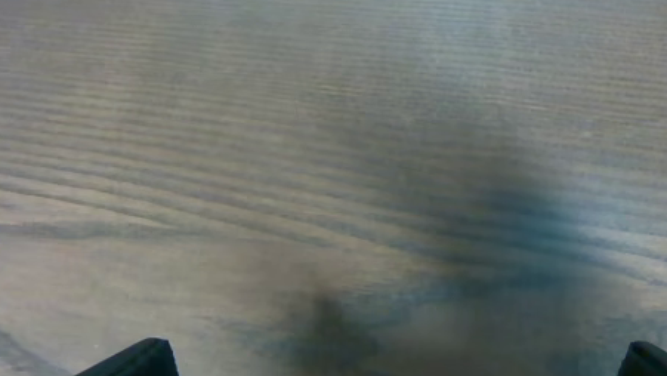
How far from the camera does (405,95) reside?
0.734 feet

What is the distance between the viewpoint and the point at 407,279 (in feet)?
0.60

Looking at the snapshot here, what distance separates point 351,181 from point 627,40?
0.15 metres

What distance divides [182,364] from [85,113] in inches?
5.55

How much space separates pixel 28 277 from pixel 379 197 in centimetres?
15.0

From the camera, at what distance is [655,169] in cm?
18.3

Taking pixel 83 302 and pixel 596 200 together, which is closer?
pixel 596 200

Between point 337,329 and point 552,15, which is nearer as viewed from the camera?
point 337,329

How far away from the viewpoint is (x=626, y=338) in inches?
6.16

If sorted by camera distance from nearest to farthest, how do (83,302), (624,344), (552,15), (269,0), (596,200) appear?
(624,344), (596,200), (83,302), (552,15), (269,0)

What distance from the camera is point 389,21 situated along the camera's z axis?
24.8 centimetres

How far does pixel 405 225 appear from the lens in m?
0.19

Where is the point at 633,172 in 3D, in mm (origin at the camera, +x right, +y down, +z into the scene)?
(124, -7, 184)

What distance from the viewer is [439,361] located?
0.17m

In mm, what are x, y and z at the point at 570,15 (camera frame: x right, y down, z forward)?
(119, -87, 229)

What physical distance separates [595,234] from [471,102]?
8.0 cm

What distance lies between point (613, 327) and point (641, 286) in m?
0.02

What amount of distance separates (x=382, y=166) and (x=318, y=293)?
61 mm

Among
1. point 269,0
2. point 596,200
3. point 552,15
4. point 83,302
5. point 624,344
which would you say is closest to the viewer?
point 624,344

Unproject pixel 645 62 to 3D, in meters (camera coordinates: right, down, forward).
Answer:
(0.146, -0.059, 0.208)

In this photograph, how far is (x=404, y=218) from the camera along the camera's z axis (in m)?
0.20

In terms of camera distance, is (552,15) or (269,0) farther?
(269,0)

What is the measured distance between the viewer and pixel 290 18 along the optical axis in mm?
261
